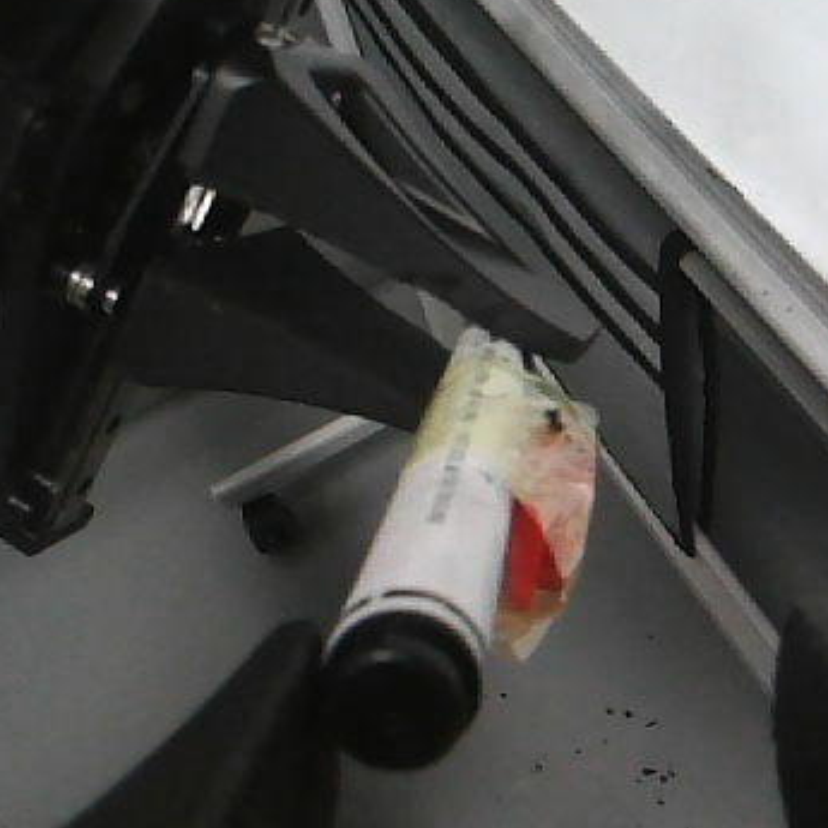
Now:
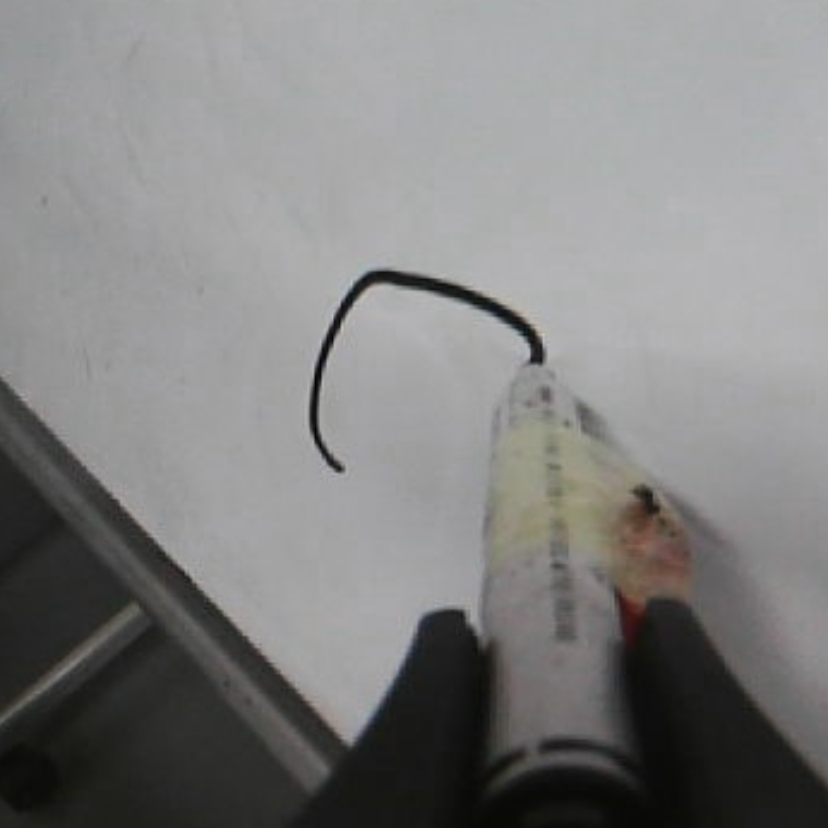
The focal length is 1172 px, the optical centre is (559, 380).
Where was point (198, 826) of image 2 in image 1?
hidden
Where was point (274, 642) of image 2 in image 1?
out of view
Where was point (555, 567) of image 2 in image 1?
moved
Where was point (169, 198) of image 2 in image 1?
out of view
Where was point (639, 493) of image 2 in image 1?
moved
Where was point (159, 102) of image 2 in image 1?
out of view
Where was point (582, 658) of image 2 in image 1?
moved
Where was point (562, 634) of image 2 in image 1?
moved
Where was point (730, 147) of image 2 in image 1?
out of view
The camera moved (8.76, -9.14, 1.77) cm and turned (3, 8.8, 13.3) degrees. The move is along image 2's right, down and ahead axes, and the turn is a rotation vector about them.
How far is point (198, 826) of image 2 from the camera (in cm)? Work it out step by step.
Same point in image 1: hidden, so can't triangulate
Depth by eye: about 117.9 cm
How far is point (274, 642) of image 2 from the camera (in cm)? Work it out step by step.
Same point in image 1: out of view, so can't triangulate
Depth by eye: about 29.4 cm
